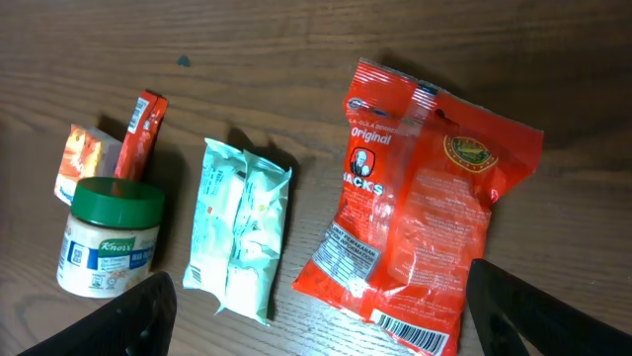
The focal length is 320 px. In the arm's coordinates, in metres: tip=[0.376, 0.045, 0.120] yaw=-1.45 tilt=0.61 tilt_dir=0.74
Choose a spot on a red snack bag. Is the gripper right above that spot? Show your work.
Red snack bag: at (425, 218)
Spot straight below the gripper: (375, 247)
Offset right in the picture ≈ 0.027 m
Offset up in the picture ≈ 0.018 m
Picture right, in the arm's axes = (cos(yaw), sin(yaw)) = (cos(-1.45), sin(-1.45)) = (0.121, -0.993)
Picture up, in the arm's axes = (-sin(yaw), cos(yaw)) = (0.993, 0.121)
Move = offset right · picture right + offset up · picture up = 0.027 · (0.121, -0.993) + 0.018 · (0.993, 0.121) = (0.021, -0.025) m
New position = tip + move = (0.376, 0.045) + (0.021, -0.025) = (0.397, 0.020) m
Distance to move = √(0.021² + (-0.025)²) = 0.033 m
Lined up (within 0.02 m)? 0.033 ≥ 0.02, so no
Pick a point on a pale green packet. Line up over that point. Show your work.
Pale green packet: at (242, 232)
Spot straight below the gripper: (375, 247)
Offset right in the picture ≈ -0.100 m
Offset up in the picture ≈ 0.001 m
Picture right, in the arm's axes = (cos(yaw), sin(yaw)) = (cos(-1.45), sin(-1.45)) = (0.121, -0.993)
Picture up, in the arm's axes = (-sin(yaw), cos(yaw)) = (0.993, 0.121)
Move = offset right · picture right + offset up · picture up = -0.100 · (0.121, -0.993) + 0.001 · (0.993, 0.121) = (-0.011, 0.099) m
New position = tip + move = (0.376, 0.045) + (-0.011, 0.099) = (0.365, 0.144) m
Distance to move = √((-0.011)² + 0.099²) = 0.100 m
Already lined up (within 0.02 m)? 0.100 ≥ 0.02, so no
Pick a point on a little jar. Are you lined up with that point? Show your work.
Little jar: at (109, 242)
Spot straight below the gripper: (375, 247)
Offset right in the picture ≈ -0.197 m
Offset up in the picture ≈ -0.008 m
Picture right, in the arm's axes = (cos(yaw), sin(yaw)) = (cos(-1.45), sin(-1.45)) = (0.121, -0.993)
Picture up, in the arm's axes = (-sin(yaw), cos(yaw)) = (0.993, 0.121)
Move = offset right · picture right + offset up · picture up = -0.197 · (0.121, -0.993) + (-0.008) · (0.993, 0.121) = (-0.032, 0.195) m
New position = tip + move = (0.376, 0.045) + (-0.032, 0.195) = (0.344, 0.240) m
Distance to move = √((-0.032)² + 0.195²) = 0.198 m
Lined up (within 0.02 m)? 0.198 ≥ 0.02, so no
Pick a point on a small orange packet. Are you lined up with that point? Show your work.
Small orange packet: at (84, 158)
Spot straight below the gripper: (375, 247)
Offset right in the picture ≈ -0.273 m
Offset up in the picture ≈ 0.060 m
Picture right, in the arm's axes = (cos(yaw), sin(yaw)) = (cos(-1.45), sin(-1.45)) = (0.121, -0.993)
Picture up, in the arm's axes = (-sin(yaw), cos(yaw)) = (0.993, 0.121)
Move = offset right · picture right + offset up · picture up = -0.273 · (0.121, -0.993) + 0.060 · (0.993, 0.121) = (0.027, 0.278) m
New position = tip + move = (0.376, 0.045) + (0.027, 0.278) = (0.403, 0.323) m
Distance to move = √(0.027² + 0.278²) = 0.279 m
Lined up (within 0.02 m)? 0.279 ≥ 0.02, so no
